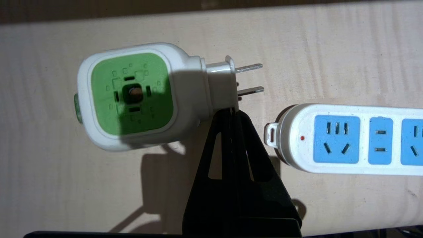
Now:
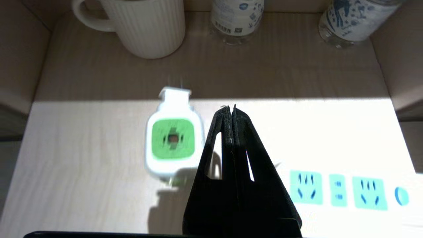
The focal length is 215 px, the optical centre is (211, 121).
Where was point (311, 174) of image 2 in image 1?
[345, 121]
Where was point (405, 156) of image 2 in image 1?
out of view
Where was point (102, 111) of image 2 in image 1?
[34, 40]
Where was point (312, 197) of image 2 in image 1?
[343, 153]
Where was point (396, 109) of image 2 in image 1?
out of view
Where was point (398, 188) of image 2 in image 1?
out of view
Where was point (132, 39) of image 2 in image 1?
out of view
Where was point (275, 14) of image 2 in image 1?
out of view
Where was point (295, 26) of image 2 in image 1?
out of view
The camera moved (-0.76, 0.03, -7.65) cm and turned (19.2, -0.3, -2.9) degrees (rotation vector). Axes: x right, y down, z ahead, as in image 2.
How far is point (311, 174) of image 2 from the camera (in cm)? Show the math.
Same point in image 1: (345, 121)
Lens distortion: small
Without the rotation = (345, 121) rotated by (-19.2, 0.3, 2.9) degrees = (353, 204)
Shift in x = 353 - 311 = 42 px
Pixels from centre = 353 - 211 = 142 px
Depth = (focal length × move right - pixels from centre × move ahead) / shift = (215 × (-0.76) - 142 × (-7.65)) / 42 = (-163.4 - (-1086.3)) / 42 = 922.9 / 42 = 22.0 cm
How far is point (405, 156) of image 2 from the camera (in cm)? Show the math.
Same point in image 1: out of view, so can't triangulate
Depth ≈ 25.7 cm
